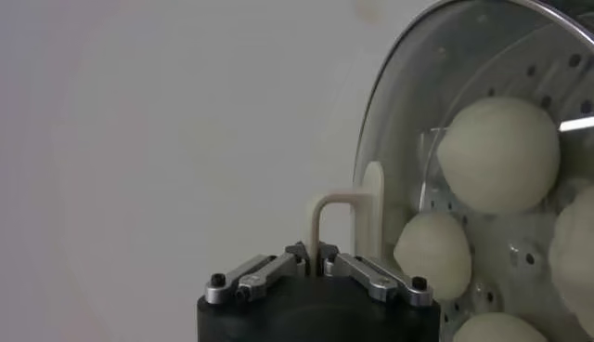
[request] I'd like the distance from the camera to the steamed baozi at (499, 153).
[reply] 7.2 in
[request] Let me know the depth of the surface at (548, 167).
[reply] 7.0 in
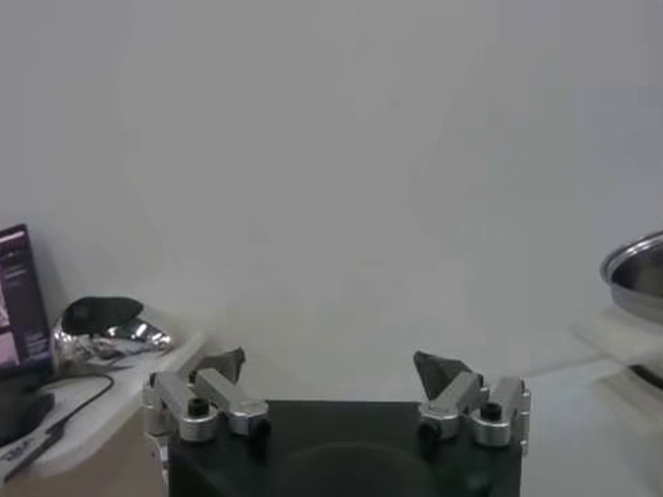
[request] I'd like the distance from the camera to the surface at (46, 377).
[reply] 27.2 in
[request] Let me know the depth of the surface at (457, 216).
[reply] 26.4 in
